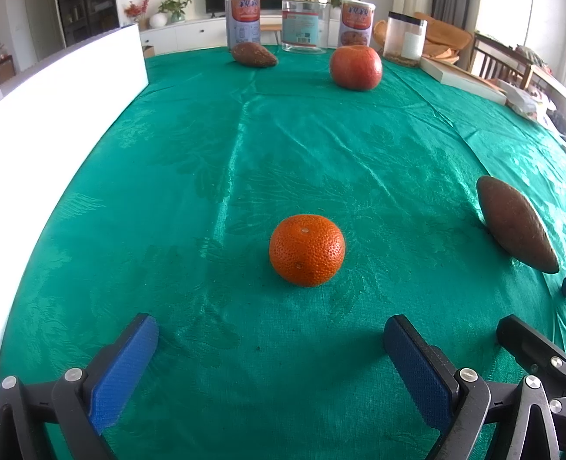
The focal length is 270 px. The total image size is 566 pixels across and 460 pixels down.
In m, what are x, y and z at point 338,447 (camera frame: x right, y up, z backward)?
(0.023, -0.083, -0.077)

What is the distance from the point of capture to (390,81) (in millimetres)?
342

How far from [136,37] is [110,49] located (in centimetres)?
7.4

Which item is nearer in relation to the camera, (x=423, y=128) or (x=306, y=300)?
(x=306, y=300)

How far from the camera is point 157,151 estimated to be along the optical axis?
196 mm

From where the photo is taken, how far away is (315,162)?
188 millimetres

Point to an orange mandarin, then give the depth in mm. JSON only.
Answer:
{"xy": [307, 250], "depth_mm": 110}

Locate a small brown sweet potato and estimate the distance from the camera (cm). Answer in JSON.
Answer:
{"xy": [252, 55], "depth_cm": 32.2}

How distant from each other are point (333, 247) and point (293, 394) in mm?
63

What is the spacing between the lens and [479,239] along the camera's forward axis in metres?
0.149

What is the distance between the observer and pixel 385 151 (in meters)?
0.205

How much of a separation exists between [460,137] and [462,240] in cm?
17.0

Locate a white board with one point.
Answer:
(12, 135)

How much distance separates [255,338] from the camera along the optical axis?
10.7 cm

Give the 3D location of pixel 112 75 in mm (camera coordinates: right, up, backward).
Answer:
(-183, 173, -215)

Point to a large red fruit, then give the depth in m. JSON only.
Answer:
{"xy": [356, 67], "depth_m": 0.262}

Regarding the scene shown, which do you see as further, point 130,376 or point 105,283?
point 105,283

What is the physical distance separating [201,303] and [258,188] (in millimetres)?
82

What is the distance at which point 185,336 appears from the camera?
0.105m

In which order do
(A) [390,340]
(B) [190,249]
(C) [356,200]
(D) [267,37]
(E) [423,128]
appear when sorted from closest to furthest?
(A) [390,340]
(B) [190,249]
(C) [356,200]
(E) [423,128]
(D) [267,37]

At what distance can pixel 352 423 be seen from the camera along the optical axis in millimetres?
84

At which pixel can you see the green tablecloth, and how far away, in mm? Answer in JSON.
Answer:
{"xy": [273, 148], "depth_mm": 197}
